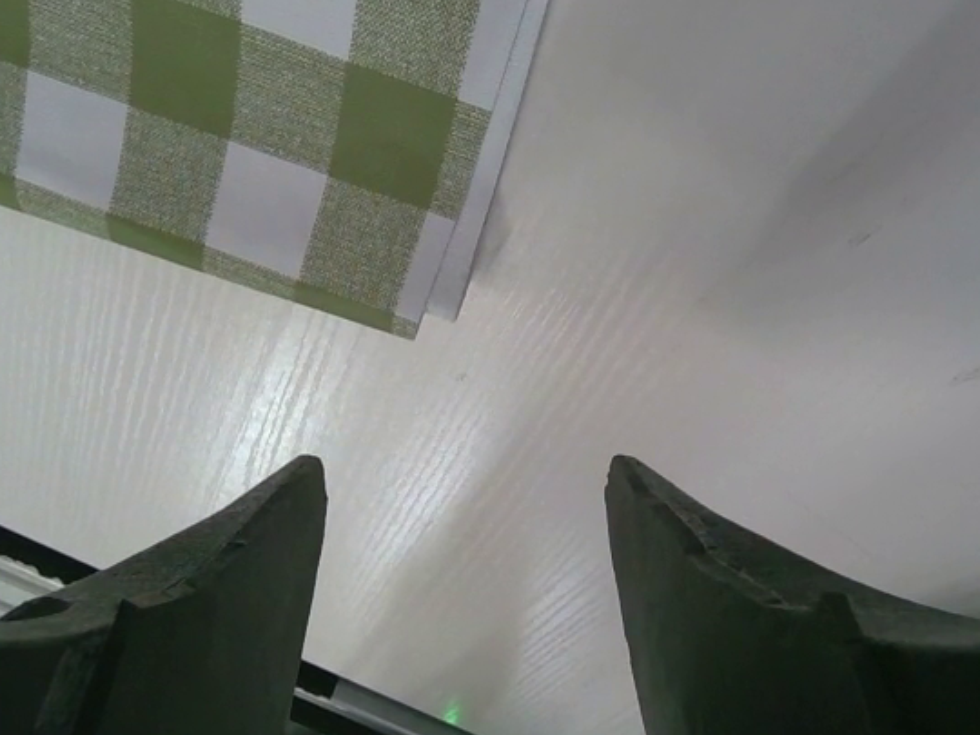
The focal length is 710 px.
Prompt: Distance, please: fingertips to the checked cloth at [267, 120].
Response: 9.0 cm

